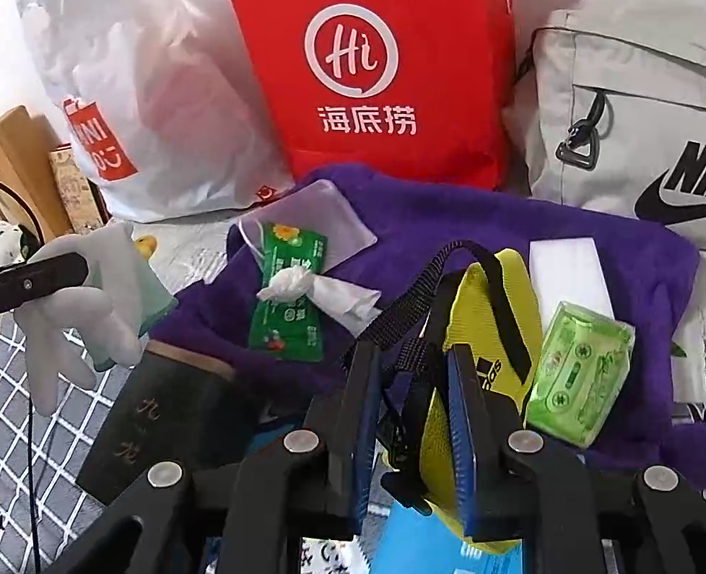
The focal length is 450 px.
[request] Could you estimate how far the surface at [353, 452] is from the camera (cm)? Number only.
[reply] 7.6
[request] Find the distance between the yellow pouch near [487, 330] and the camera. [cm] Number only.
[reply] 14.3
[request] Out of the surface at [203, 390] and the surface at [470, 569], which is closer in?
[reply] surface at [470, 569]
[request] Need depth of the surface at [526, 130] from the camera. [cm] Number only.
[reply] 34.9
